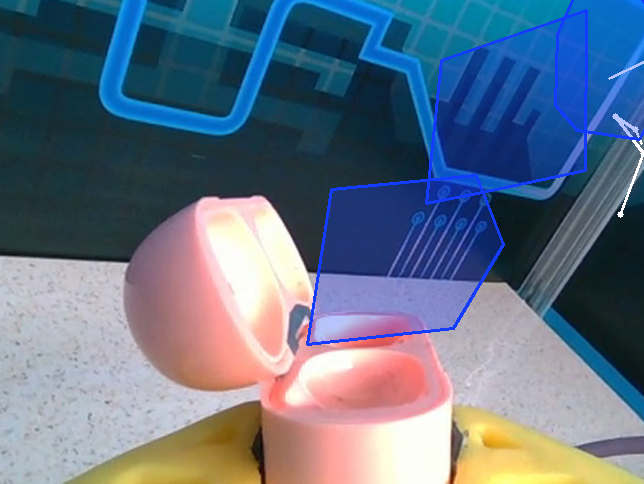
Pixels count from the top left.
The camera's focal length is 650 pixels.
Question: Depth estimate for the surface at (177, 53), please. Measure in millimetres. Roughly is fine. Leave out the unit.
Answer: 521

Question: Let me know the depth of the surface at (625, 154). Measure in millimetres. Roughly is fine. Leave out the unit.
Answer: 840

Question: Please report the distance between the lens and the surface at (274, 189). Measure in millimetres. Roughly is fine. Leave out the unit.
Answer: 644

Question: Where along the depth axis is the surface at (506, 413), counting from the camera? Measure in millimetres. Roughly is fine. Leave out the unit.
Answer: 651

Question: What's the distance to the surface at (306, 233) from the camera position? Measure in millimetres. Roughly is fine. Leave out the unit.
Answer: 697

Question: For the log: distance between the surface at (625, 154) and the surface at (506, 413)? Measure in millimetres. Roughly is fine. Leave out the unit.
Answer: 411

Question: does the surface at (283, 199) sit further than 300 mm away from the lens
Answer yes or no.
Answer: yes

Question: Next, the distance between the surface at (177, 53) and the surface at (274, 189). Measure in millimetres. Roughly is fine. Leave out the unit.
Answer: 174

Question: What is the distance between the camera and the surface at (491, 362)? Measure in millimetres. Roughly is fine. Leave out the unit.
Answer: 724

